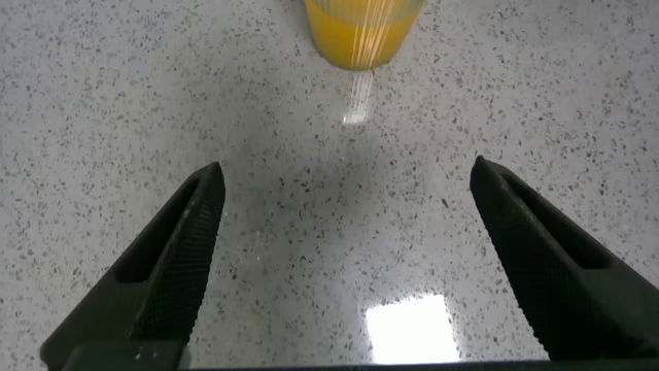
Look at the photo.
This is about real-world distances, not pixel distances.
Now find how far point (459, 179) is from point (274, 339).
Around 6.7 inches
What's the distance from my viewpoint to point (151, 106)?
Around 9.8 inches
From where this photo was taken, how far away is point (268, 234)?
Around 9.2 inches
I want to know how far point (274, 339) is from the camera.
Around 8.9 inches
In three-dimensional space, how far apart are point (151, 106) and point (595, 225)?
Around 13.0 inches
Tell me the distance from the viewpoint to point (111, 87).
Around 9.9 inches
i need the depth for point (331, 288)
Around 9.0 inches
